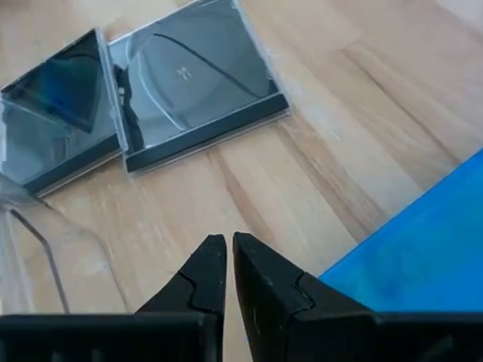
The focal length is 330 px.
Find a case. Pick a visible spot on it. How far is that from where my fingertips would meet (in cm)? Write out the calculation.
Where the fingertips would meet: pixel (226, 242), depth ≈ 11.0 cm
Case: pixel (200, 92), depth ≈ 25.4 cm
Forward = object depth − fingertip depth = 25.4 − 11.0 = 14.4 cm
Right of the fingertips ≈ -0.6 cm
Down from the fingertips ≈ -9.2 cm
Distance = √(forward² + right² + down²) = √(14.4² + (-0.6)² + (-9.2)²) = 17.1 cm
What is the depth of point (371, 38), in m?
0.23
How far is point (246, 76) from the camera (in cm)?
24.6
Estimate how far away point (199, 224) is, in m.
0.22
